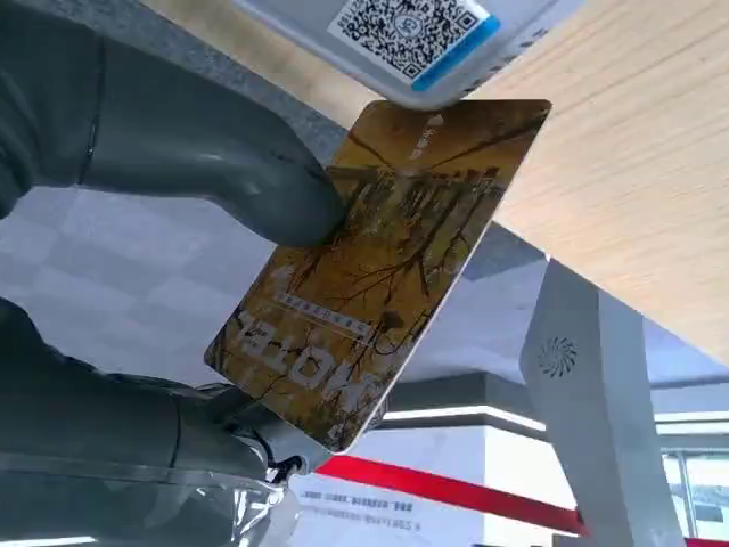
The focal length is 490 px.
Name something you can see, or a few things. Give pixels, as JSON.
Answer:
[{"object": "amber tree-printed plastic card", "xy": [378, 268]}]

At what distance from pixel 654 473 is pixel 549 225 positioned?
40.35 inches

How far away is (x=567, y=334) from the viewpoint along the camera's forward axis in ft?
3.57

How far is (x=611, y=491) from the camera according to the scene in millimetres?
923

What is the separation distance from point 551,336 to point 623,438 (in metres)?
0.24

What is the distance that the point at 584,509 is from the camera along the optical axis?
0.95 metres

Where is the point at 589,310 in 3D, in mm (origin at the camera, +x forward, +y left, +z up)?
(1066, -471, -78)

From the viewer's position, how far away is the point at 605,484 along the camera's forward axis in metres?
0.93

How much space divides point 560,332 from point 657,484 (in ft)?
1.11

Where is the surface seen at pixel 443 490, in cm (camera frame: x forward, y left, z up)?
(84.8, -13.4, -37.2)

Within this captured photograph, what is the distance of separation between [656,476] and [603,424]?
0.518ft

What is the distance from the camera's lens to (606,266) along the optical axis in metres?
0.22

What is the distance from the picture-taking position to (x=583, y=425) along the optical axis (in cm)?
100.0

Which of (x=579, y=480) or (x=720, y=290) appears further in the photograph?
(x=579, y=480)

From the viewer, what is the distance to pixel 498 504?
92.0cm

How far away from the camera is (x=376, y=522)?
306.2cm
